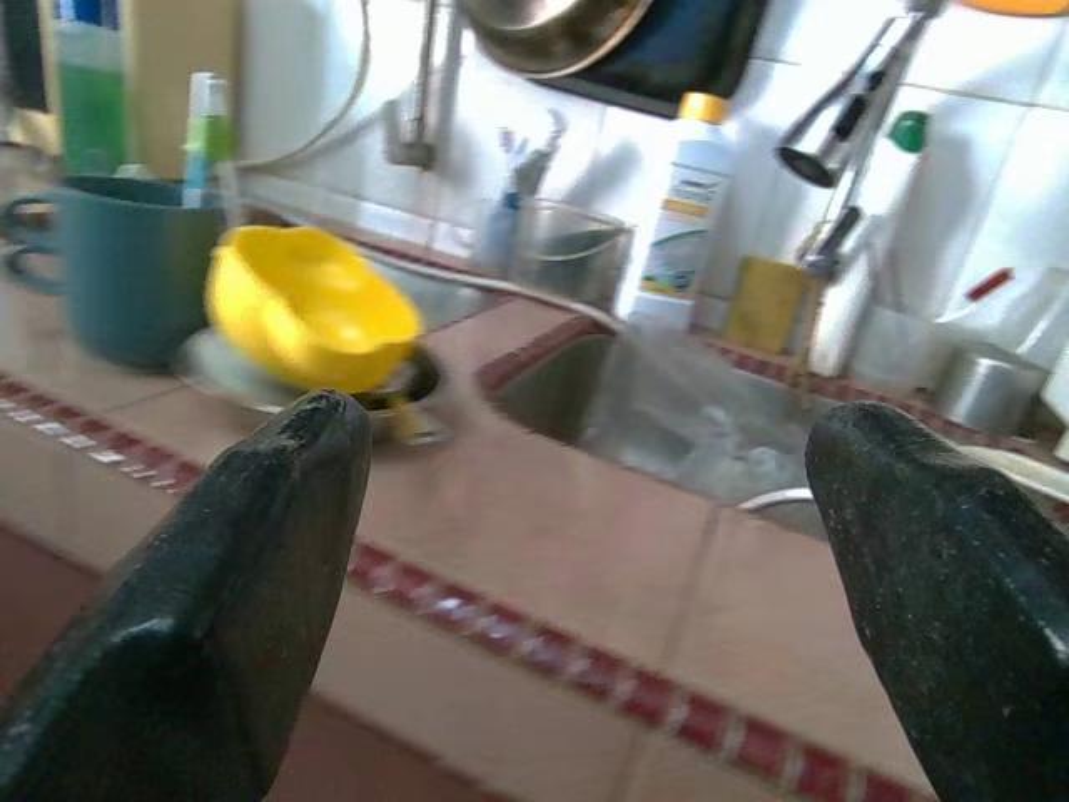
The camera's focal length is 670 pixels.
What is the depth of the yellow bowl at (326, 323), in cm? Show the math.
Physical span ≈ 10.4 cm
Opposite edges: (224, 238), (388, 375)
Apparent span = sqrt((388 - 224)^2 + (375 - 238)^2) = 214 px
Depth = focal length * physical span / apparent span = 670 * 10.4 / 214 = 32.6 cm
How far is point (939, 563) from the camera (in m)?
0.069
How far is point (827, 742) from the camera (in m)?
0.219
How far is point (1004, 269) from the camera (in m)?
0.577
